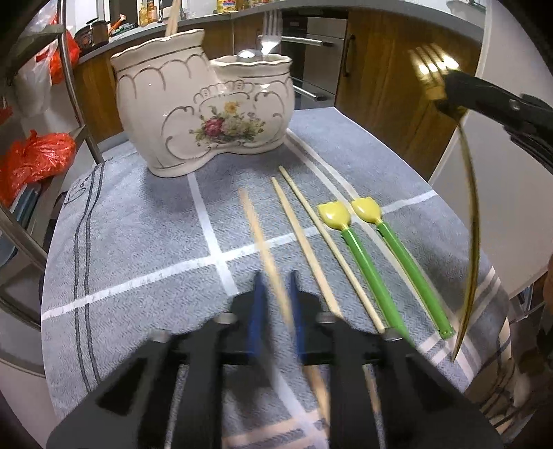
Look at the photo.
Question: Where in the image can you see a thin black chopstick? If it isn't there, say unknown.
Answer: unknown

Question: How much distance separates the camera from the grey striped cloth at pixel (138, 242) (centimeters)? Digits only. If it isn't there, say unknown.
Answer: 14.3

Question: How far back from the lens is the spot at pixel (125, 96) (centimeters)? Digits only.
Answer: 11.2

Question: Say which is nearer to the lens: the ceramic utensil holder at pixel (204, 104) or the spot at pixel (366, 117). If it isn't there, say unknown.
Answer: ceramic utensil holder at pixel (204, 104)

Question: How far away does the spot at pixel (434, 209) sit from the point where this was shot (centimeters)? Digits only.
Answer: 17.4

